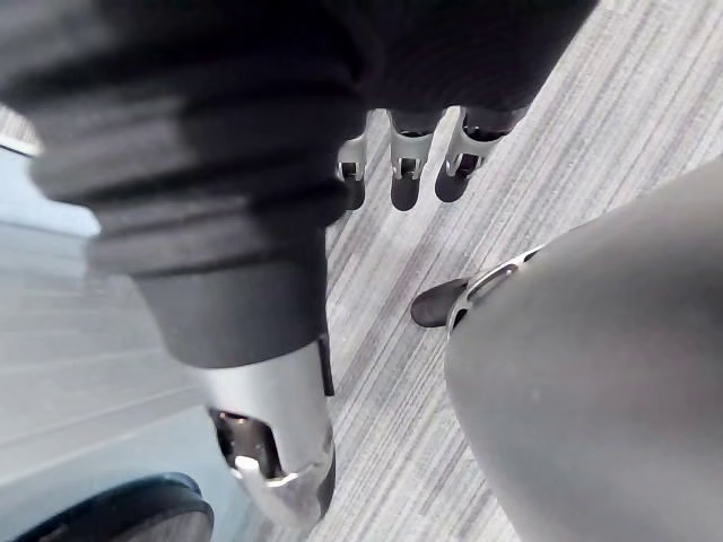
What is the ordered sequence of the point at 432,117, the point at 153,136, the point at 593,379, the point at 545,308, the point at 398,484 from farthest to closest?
the point at 398,484
the point at 432,117
the point at 545,308
the point at 593,379
the point at 153,136

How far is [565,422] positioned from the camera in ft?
0.24

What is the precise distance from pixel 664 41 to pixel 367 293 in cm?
60.9

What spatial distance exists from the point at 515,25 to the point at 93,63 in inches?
2.59

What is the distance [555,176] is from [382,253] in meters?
0.30

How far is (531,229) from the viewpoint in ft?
1.80

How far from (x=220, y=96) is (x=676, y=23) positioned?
0.79 m

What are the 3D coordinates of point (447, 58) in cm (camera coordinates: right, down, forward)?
(1.8, -4.4, 6.6)

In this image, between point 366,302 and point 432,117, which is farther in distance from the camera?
point 366,302

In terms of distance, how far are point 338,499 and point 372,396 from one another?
19.8cm

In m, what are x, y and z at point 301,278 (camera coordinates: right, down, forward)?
(-0.009, -0.001, 0.062)

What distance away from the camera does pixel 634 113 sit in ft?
1.70

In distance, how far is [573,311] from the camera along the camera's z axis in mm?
81

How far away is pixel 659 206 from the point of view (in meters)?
0.08

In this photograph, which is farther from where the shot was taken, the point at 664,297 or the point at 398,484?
the point at 398,484

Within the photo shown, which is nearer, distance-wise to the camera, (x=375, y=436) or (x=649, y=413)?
(x=649, y=413)

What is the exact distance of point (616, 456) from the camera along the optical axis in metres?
0.06

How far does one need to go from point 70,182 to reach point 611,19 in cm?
77.5

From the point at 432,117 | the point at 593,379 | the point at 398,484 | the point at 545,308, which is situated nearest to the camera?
the point at 593,379

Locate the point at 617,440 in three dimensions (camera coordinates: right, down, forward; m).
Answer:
(0.048, 0.029, 0.062)

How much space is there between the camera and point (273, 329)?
0.200 feet

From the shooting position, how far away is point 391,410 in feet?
1.96

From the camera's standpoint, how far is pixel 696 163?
494 mm
